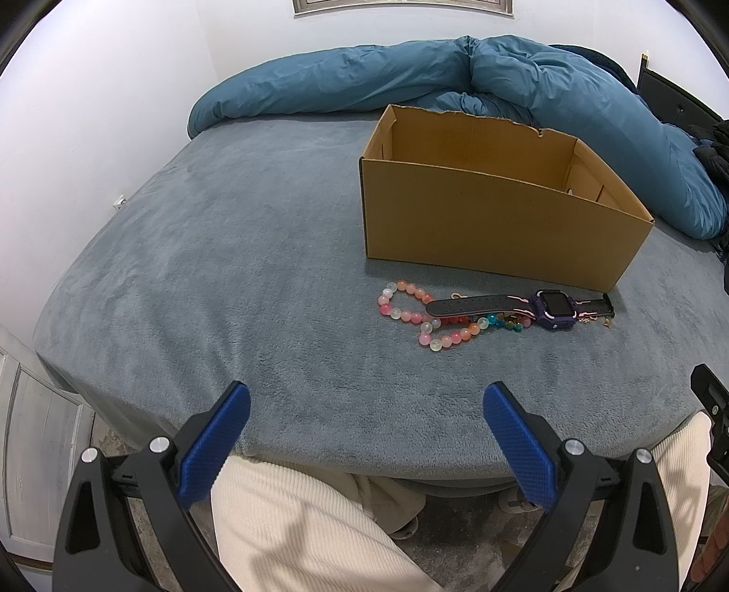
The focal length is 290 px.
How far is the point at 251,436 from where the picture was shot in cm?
20.0

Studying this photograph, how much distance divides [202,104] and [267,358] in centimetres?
96.9

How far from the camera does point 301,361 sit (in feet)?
0.752

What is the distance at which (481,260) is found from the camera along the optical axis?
0.269 metres

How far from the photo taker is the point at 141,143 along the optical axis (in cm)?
104.6

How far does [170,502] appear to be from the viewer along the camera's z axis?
41mm

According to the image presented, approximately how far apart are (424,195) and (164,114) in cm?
180.1

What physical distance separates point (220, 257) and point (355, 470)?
27.4 centimetres

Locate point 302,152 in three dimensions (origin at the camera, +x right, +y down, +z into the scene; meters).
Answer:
(-0.120, -0.281, 0.507)

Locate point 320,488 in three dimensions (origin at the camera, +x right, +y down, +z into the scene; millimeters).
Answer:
(-39, 172, 216)

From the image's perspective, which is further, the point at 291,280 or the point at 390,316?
the point at 291,280

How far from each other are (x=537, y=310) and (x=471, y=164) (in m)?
0.264

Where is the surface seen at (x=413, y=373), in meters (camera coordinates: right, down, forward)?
(0.038, 0.060, 0.217)

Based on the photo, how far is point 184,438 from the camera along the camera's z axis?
0.066m

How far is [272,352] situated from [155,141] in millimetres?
1689

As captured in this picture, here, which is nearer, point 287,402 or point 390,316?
point 287,402

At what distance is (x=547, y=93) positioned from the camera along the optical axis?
376mm

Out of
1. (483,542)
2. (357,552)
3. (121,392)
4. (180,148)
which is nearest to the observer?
(357,552)

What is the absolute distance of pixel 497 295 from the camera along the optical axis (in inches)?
9.47

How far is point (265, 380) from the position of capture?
22.0 centimetres

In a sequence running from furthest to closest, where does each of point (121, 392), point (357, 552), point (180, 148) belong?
point (180, 148) → point (121, 392) → point (357, 552)

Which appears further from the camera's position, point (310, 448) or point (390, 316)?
point (390, 316)

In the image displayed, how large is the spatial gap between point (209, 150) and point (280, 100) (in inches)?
9.17
